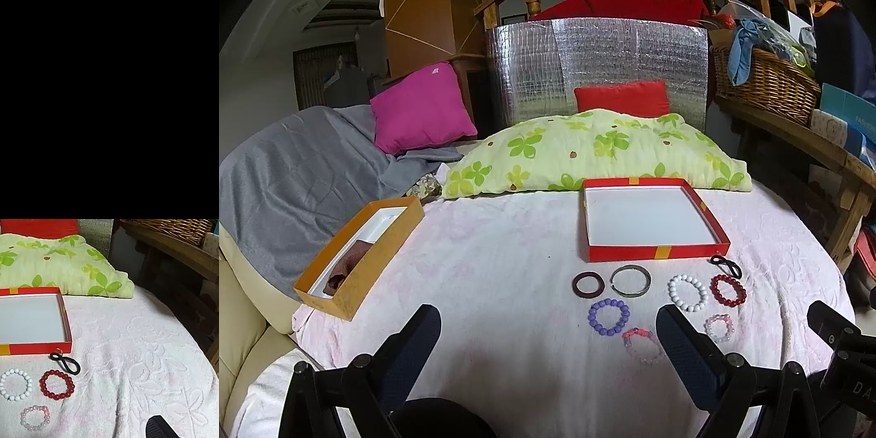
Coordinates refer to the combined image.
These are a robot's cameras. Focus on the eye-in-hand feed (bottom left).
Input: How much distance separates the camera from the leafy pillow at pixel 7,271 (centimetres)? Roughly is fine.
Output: 55
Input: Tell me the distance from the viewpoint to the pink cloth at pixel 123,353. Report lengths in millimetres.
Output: 461
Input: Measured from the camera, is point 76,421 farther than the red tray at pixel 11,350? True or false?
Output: false
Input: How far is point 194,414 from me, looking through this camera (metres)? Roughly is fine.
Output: 0.37
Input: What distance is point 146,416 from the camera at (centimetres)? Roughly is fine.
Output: 33
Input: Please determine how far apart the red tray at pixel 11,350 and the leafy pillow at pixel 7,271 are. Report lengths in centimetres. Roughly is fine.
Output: 31
